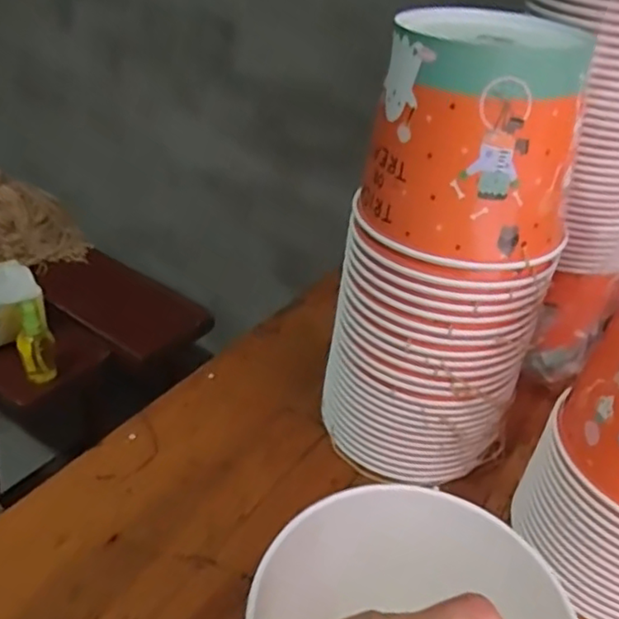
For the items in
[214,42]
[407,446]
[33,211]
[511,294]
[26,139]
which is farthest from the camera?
[26,139]

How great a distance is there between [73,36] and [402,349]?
1020 mm

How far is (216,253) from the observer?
1.120 m

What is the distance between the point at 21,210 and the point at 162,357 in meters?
0.360

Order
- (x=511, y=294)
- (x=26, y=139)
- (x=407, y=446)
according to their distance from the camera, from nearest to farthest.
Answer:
(x=511, y=294) < (x=407, y=446) < (x=26, y=139)

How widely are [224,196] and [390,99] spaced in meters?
0.676

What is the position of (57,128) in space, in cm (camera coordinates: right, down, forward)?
(-49.7, -35.7, 129.2)

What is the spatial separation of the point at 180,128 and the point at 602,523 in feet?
2.869

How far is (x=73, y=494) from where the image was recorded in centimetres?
50.9

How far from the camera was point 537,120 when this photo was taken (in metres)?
0.394

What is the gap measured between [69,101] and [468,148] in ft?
3.545

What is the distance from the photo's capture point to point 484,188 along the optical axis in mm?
408

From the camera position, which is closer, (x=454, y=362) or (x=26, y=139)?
(x=454, y=362)

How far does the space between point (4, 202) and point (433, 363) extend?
0.887 m

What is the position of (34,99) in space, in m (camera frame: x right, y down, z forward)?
(-0.526, -0.401, 1.256)

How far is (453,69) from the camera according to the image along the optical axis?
0.388 m

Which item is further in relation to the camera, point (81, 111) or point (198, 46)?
point (81, 111)

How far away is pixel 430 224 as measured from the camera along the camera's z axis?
428 millimetres

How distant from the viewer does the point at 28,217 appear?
1.110 metres

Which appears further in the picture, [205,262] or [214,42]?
[205,262]

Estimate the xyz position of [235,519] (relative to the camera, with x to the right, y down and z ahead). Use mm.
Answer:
(-59, 168, 508)

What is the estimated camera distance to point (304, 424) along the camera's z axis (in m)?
0.603

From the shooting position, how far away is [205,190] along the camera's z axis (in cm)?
107.9
